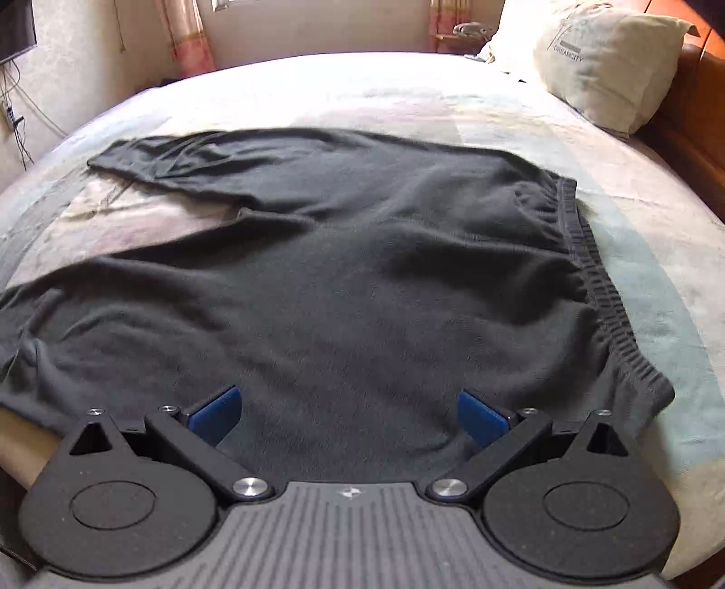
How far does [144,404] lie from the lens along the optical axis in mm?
168

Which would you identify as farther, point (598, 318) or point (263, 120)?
point (263, 120)

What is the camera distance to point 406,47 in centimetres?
176.6

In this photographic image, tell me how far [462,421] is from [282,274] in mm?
156

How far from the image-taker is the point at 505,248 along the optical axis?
216 millimetres

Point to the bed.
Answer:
(656, 253)

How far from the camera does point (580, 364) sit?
16.4 cm

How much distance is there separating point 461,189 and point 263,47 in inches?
97.46

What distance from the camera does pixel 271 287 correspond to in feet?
0.73

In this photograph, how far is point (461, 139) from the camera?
0.38 m

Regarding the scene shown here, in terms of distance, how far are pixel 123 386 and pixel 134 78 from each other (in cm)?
284.8

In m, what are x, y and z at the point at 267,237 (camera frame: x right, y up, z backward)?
(-0.068, 0.059, -0.255)

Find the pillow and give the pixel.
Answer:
(607,63)

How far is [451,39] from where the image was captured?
1248mm

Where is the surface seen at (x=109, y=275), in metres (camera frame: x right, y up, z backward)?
(-0.214, 0.033, -0.239)

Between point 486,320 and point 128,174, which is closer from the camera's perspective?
point 486,320

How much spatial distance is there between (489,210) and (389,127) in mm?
236

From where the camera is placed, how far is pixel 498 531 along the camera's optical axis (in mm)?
43

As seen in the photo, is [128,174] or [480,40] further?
[480,40]
